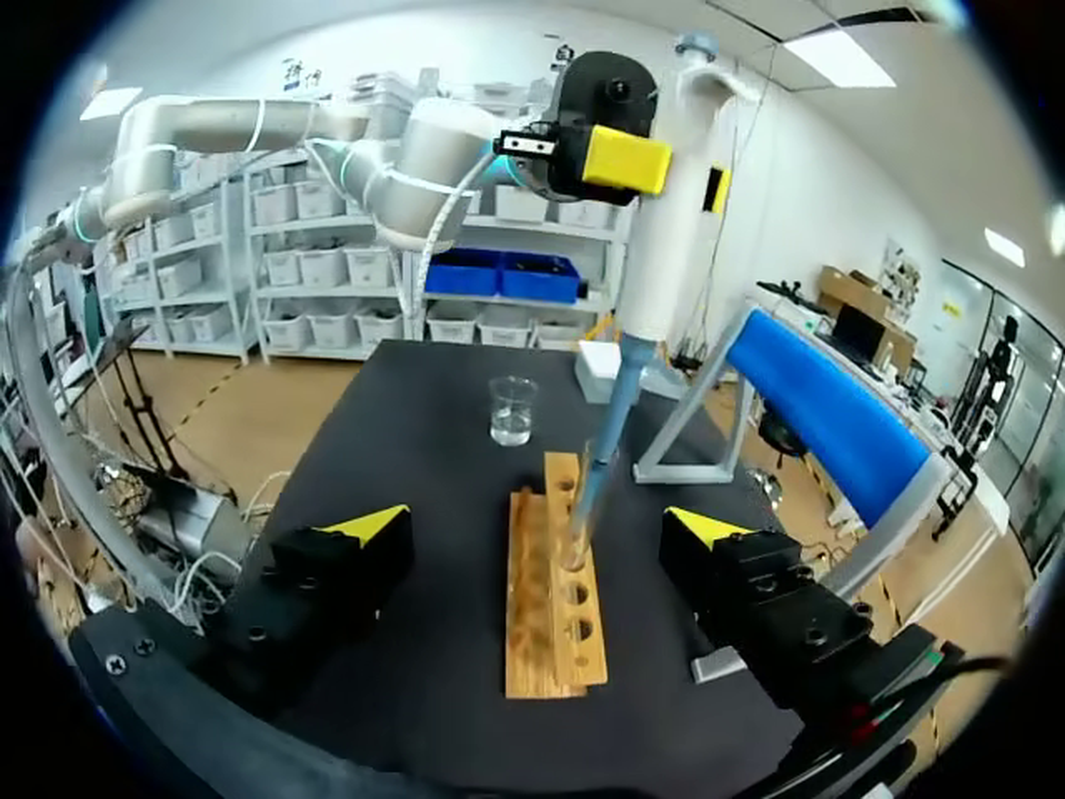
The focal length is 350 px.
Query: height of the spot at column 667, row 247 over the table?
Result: It's 32 cm up.
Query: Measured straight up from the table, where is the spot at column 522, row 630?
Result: Its height is 2 cm.
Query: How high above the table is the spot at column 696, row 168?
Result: Its height is 36 cm.
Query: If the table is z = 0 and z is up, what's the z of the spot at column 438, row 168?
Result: It's 36 cm up.
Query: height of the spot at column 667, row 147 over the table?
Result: It's 36 cm up.
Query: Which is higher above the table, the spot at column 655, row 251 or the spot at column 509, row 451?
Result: The spot at column 655, row 251 is higher.
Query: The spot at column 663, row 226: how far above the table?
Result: Its height is 33 cm.
